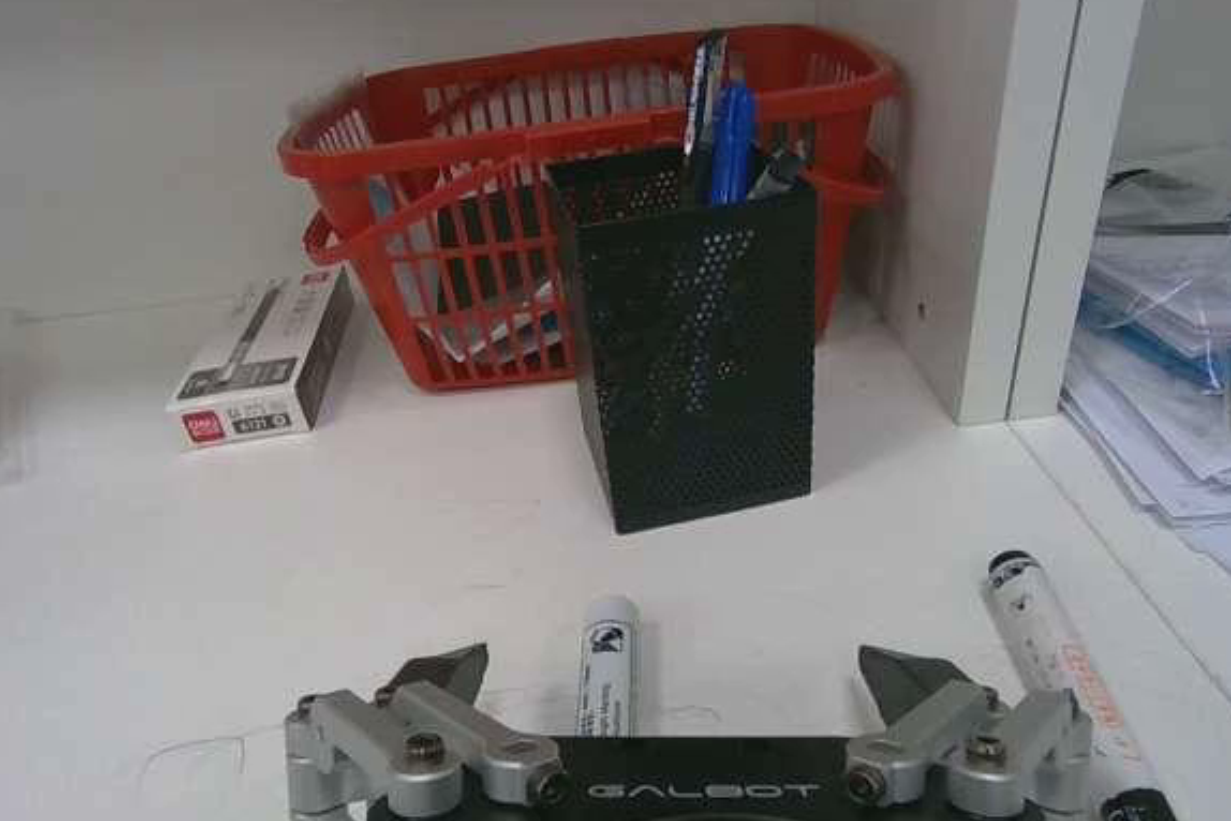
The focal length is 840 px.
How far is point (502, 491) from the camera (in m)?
0.321
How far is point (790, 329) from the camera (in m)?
0.257
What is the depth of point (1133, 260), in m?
0.315
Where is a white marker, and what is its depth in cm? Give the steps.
Location: (603, 665)
Edge pixels: (581, 665), (641, 669)
Apparent size = sqrt((641 - 581)^2 + (669 - 665)^2) = 60 px
Physical size: about 1.7 cm
Depth = focal length * physical size / apparent size = 840 * 1.7 / 60 = 23.8 cm
